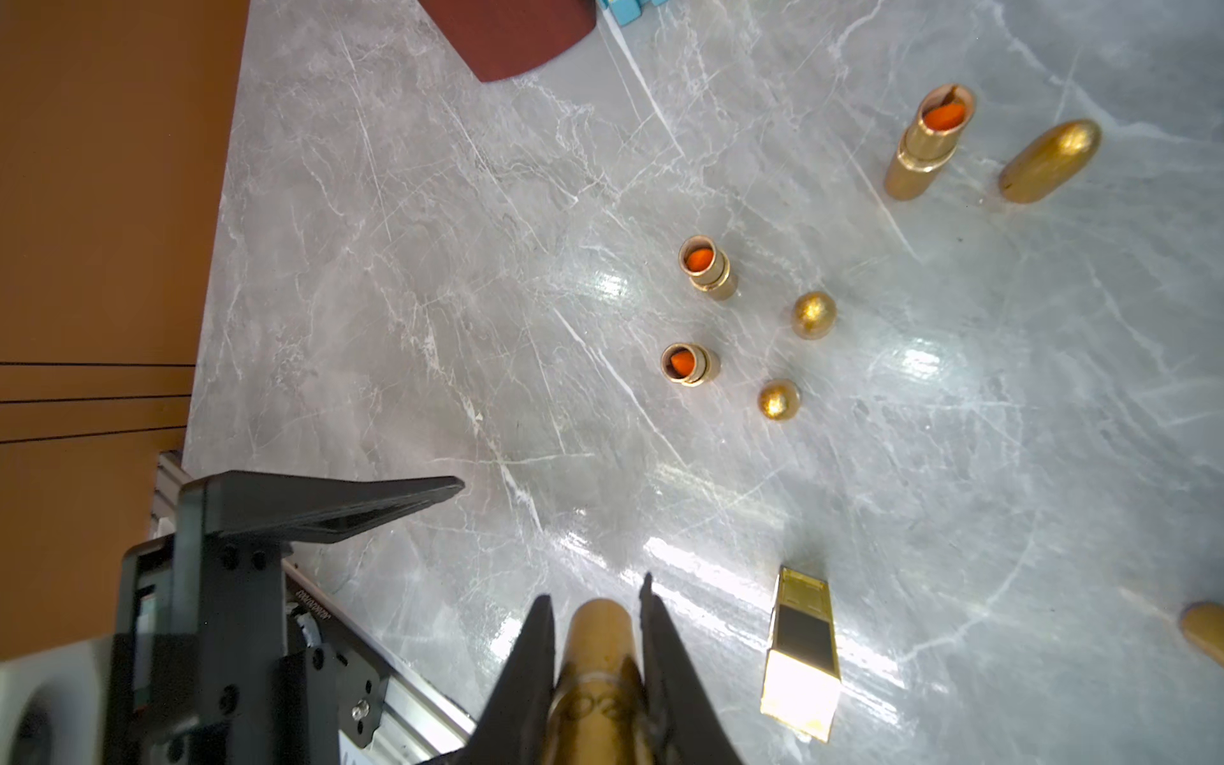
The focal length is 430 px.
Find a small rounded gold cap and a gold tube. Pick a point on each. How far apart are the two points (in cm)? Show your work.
Small rounded gold cap: pixel (813, 314), depth: about 18.3 cm
Gold tube: pixel (1064, 147), depth: about 15.1 cm
Gap in the image plane: about 8.9 cm
Depth gap = 18.3 - 15.1 = 3.2 cm
Distance = sqrt(gap in the image plane^2 + depth gap^2) = sqrt(8.9^2 + 3.2^2) = 9.5 cm
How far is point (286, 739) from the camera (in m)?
0.15
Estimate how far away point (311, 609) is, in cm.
37.9
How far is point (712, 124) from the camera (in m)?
0.24
